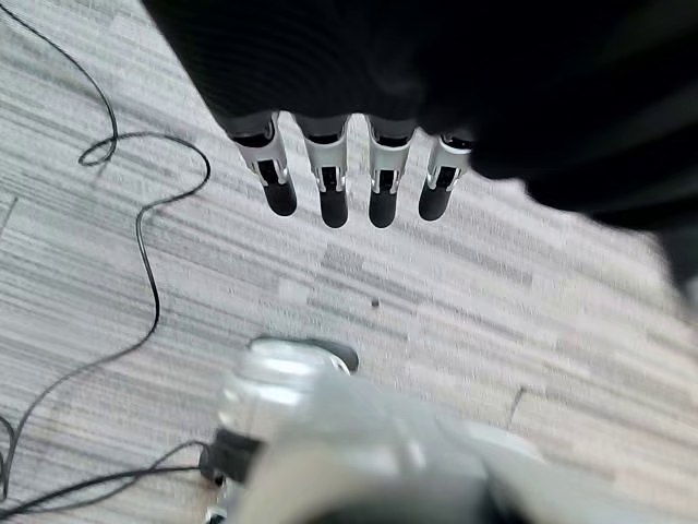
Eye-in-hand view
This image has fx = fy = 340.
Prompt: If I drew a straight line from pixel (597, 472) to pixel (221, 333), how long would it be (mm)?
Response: 731 mm

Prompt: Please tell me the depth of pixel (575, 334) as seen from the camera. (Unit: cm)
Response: 64.9 cm

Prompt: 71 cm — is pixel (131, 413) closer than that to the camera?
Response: yes

